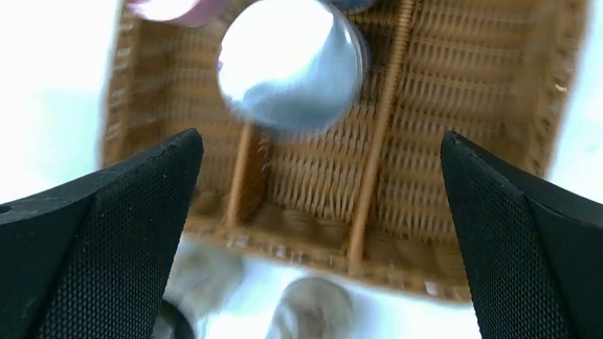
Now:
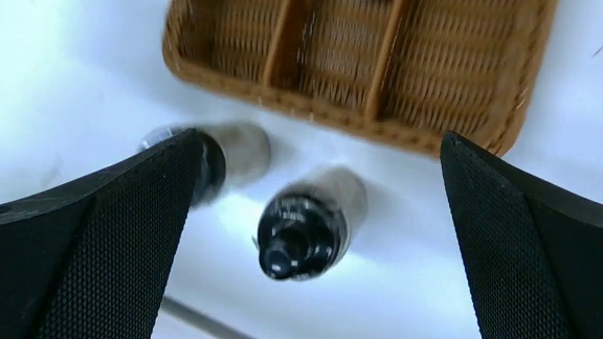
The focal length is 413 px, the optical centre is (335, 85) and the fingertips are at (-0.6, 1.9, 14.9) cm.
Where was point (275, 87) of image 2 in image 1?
[244, 223]
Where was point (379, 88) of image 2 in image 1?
[365, 221]
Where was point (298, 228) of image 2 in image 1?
out of view
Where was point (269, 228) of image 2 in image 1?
out of view
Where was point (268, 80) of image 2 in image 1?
[235, 216]
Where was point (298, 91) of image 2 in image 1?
[270, 215]
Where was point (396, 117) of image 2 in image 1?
[381, 230]
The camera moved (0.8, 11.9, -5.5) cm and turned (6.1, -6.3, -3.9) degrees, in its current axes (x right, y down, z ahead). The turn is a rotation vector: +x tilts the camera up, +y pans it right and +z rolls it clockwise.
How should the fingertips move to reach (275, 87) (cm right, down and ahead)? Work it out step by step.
Same point in image 1: (244, 223)
Lens distortion: small
With the camera's turn undone = (244, 223) rotated by (-6.1, 6.3, 3.9) degrees = (277, 265)
Parallax in y = 265 − 87 = 178 px
Pixels from centre = 265 − 85 = 180 px
Depth = (focal length × move down − pixels from centre × move ahead) ÷ parallax = (413 × 11.9 − 180 × (-5.5)) ÷ 178 = (4914.7 − (-990)) ÷ 178 = 5904.7 ÷ 178 = 33.2 cm
Right of the camera = (x − centre x) × depth ÷ focal length = (275 − 335) × 33.2 ÷ 413 = -4.8 cm
Down from the camera = (y − centre y) × depth ÷ focal length = (87 − 85) × 33.2 ÷ 413 = 0.2 cm
Offset = (right, down, depth) − fingertips = (-4.8, 0.2, 33.2) − (-0.6, 1.9, 14.9) = (-4.2, -1.7, 18.3) cm
Between the fingers? no
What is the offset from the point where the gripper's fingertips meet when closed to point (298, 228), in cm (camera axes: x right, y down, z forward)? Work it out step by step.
Same point in image 1: out of view, so can't triangulate
Estimated depth ≈ 25.5 cm
Right of the camera = (x − centre x) × depth ÷ focal length = (298 − 335) × 25.5 ÷ 413 = -2.3 cm
Down from the camera = (y − centre y) × depth ÷ focal length = (228 − 85) × 25.5 ÷ 413 = 8.8 cm
Offset = (right, down, depth) − fingertips = (-2.3, 8.8, 25.5) − (-0.6, 1.9, 14.9) = (-1.7, 6.9, 10.6) cm
Between the fingers? no
